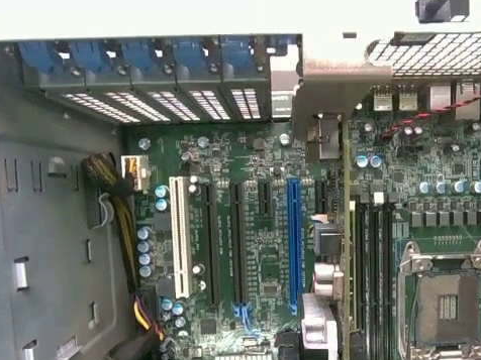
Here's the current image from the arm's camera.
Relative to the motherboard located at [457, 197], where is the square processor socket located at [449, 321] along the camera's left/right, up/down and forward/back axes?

left: 0.4 cm, then down: 9.5 cm, then forward: 0.6 cm

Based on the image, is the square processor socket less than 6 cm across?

yes

